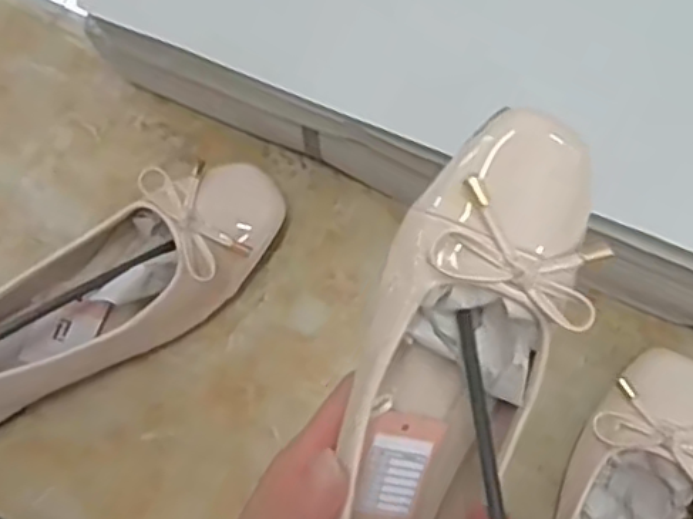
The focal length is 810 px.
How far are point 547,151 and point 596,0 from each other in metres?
0.206

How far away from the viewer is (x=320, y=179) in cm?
51.7

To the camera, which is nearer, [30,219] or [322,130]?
[322,130]

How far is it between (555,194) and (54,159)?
1.120 feet

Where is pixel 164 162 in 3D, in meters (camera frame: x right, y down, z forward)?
(-0.114, -0.059, 0.525)

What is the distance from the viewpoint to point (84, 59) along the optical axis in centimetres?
54.7

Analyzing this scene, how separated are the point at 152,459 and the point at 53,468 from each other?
0.196 feet

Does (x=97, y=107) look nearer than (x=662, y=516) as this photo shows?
No

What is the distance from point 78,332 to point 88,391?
38 mm

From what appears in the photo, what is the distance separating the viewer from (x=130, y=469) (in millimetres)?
467

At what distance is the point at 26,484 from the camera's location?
1.556 ft

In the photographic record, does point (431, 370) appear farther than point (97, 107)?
No

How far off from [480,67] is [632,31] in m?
0.093

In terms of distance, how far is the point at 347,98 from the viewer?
1.584 ft

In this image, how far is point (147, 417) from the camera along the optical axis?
1.560 ft

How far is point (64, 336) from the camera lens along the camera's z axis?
0.479 m

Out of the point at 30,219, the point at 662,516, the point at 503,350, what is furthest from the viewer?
the point at 30,219

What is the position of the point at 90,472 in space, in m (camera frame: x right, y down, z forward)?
(-0.148, 0.125, 0.470)

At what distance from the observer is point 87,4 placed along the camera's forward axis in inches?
18.36

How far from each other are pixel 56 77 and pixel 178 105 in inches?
3.12

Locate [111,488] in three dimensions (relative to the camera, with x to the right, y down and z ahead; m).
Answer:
(-0.135, 0.133, 0.465)

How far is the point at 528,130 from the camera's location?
0.322 meters

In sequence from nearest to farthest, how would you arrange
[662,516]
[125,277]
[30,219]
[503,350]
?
[503,350], [662,516], [125,277], [30,219]
